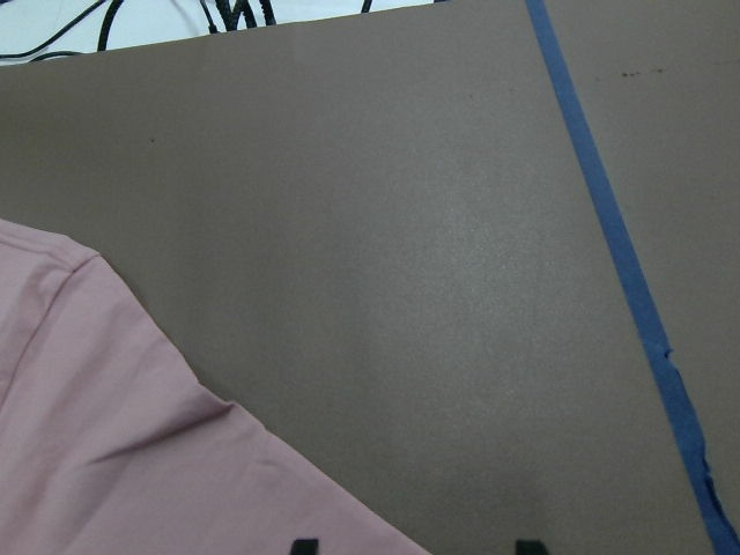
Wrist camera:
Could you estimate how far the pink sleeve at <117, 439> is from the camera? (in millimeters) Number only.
208
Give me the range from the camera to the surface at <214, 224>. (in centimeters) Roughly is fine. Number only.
25
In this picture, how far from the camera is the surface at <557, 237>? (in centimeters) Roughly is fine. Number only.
23
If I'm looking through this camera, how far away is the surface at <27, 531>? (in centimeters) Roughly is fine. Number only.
19
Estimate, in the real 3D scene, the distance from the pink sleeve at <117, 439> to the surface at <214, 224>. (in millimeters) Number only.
102
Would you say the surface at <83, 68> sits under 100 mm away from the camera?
Nope
